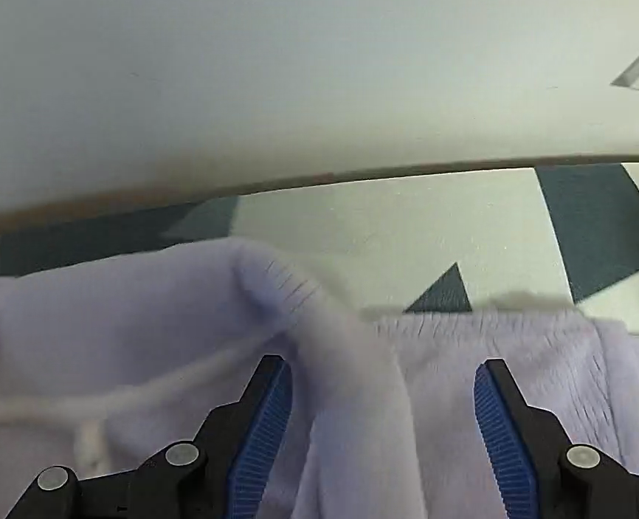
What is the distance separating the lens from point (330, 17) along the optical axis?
131mm

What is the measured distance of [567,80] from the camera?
0.585 ft

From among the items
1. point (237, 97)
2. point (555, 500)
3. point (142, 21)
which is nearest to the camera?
point (555, 500)

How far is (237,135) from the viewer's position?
0.187 metres

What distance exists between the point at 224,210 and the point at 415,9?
0.113m

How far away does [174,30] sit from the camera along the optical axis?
123mm

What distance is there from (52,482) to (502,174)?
23.1cm

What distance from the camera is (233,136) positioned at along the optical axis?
188 millimetres

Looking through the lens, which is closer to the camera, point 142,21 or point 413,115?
point 142,21

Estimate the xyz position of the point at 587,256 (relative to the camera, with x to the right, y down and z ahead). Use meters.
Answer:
(0.144, -0.001, 0.215)

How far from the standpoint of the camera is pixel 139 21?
0.116 m

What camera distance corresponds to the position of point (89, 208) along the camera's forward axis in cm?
21.4

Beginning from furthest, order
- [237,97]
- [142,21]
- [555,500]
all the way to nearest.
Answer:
[237,97] > [142,21] > [555,500]

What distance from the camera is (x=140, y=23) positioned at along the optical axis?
11.7 centimetres

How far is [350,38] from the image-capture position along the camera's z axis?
14.2 centimetres

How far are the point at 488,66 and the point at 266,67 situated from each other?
0.090 meters

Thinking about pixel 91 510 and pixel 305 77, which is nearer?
pixel 91 510

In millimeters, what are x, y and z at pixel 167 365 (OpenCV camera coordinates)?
(-54, 37, 150)

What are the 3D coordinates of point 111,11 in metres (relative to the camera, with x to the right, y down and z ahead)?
(-0.064, -0.071, 0.109)

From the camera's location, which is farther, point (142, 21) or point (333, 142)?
point (333, 142)

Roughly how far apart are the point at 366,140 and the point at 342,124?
0.021 meters

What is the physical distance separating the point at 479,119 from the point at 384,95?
0.196 ft
